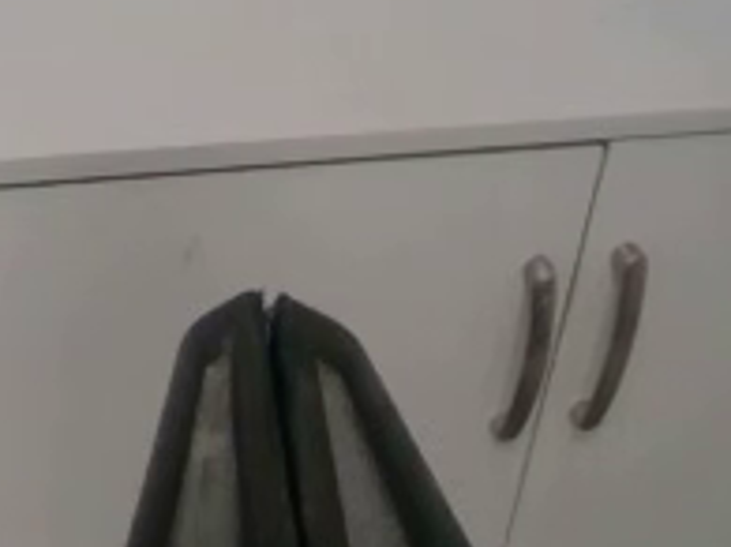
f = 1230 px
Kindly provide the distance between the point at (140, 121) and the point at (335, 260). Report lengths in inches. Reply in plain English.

That's roughly 3.7 in.

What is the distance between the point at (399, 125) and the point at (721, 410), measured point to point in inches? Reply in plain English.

approx 9.6 in

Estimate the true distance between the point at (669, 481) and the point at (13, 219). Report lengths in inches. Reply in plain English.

The distance is about 14.1 in.

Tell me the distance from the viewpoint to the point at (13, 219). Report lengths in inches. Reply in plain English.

Maybe 16.0 in.

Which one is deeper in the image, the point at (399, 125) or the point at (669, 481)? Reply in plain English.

Probably the point at (669, 481).

